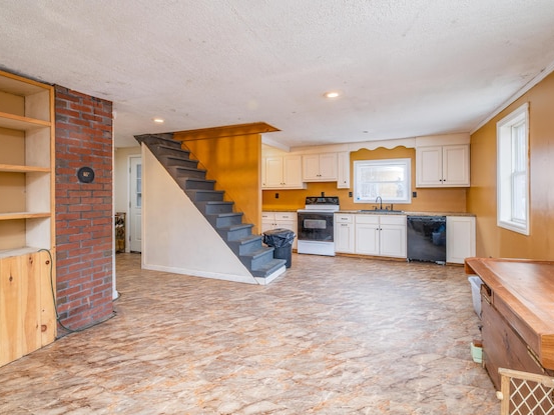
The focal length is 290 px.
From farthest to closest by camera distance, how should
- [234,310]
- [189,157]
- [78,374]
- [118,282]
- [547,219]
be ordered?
[189,157] → [118,282] → [234,310] → [547,219] → [78,374]

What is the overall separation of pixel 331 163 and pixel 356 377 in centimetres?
471

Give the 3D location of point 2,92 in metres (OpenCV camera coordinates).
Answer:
(-2.45, -1.03, 2.57)

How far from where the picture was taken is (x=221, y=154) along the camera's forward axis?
5224 mm

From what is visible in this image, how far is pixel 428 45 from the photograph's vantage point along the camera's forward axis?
2029mm

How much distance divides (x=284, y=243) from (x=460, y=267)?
3073mm

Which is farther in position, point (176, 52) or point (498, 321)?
point (176, 52)

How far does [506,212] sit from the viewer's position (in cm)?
354

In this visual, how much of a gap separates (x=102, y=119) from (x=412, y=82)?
124 inches

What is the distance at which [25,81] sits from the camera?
2450 millimetres

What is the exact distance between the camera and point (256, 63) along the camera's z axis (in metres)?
2.30

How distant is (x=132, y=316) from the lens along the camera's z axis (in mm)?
3054

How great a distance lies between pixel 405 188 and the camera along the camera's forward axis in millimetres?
5867

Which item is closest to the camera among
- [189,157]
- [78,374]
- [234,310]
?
[78,374]

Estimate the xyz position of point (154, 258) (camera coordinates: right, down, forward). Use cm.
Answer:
(-211, 88, 496)

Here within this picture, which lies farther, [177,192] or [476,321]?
[177,192]

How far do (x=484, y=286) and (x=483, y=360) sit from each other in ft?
1.87

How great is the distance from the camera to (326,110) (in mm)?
3643

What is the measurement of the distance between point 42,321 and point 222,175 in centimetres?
334

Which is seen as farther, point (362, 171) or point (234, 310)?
point (362, 171)

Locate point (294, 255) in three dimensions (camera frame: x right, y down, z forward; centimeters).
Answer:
(36, 103, 614)

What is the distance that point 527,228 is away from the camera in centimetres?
279

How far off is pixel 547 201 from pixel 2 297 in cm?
448
